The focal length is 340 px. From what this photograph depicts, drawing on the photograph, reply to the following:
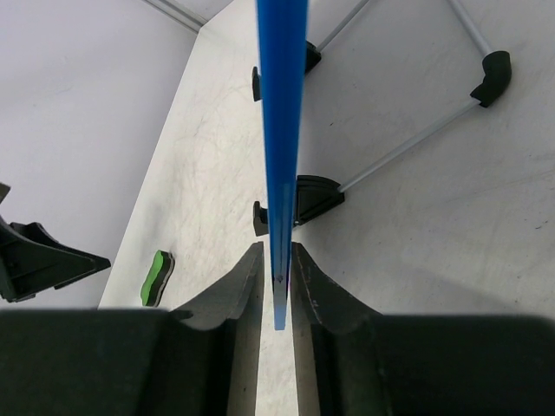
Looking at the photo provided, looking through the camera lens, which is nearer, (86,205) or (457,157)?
(457,157)

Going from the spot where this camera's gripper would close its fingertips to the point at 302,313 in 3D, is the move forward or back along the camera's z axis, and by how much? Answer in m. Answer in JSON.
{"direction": "back", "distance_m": 0.071}

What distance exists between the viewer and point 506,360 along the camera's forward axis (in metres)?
0.03

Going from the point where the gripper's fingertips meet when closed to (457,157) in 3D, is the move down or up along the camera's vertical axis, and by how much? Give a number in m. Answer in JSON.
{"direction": "up", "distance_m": 0.044}

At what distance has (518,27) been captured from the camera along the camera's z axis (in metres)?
0.16

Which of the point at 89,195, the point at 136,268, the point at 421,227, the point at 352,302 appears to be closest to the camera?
the point at 352,302

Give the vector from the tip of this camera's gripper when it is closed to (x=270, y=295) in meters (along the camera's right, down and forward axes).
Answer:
(-0.005, 0.046, 0.107)

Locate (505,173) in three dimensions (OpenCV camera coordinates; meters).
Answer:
(0.097, -0.017, 0.143)

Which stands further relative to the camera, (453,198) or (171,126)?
(171,126)

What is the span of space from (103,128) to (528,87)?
77.6 cm

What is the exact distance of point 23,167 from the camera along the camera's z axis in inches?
26.60

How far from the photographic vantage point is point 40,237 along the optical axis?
463mm

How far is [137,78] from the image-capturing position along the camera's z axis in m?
0.75

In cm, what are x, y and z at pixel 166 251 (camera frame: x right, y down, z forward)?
(-15.1, 5.3, 45.6)

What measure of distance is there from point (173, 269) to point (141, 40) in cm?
56.6

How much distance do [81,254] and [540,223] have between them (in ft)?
1.53

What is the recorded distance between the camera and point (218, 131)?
0.45m

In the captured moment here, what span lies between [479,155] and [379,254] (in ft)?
0.23

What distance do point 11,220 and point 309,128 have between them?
704 mm

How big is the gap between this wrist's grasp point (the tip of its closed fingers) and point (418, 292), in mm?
72

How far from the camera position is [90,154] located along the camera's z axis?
2.398 ft

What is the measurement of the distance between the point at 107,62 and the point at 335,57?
629 mm

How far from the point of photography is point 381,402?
0.094 feet

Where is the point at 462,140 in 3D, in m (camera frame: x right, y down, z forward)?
(0.090, -0.035, 0.163)

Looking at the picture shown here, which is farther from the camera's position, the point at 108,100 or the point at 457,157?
the point at 108,100

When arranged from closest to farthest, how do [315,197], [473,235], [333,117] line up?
[473,235], [315,197], [333,117]

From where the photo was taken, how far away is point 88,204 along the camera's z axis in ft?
2.45
